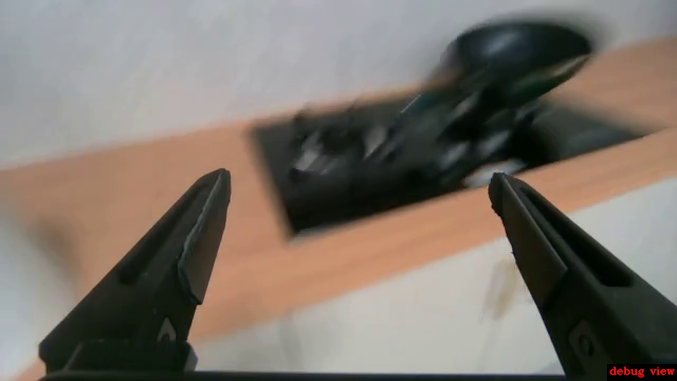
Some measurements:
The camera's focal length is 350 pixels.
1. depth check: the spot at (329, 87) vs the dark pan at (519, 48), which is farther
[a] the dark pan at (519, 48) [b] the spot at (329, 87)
b
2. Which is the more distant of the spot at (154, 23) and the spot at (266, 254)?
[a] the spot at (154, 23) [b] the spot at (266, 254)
a
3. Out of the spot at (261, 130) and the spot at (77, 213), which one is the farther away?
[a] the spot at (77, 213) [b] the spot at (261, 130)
b
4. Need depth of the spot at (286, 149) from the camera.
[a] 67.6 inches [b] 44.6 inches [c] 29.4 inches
c
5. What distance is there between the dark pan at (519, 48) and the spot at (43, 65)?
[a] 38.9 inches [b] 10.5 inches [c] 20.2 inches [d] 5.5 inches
a
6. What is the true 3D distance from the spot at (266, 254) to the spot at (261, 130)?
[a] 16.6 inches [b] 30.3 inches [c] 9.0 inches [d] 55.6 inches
a
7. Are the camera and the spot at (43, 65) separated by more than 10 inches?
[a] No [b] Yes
b
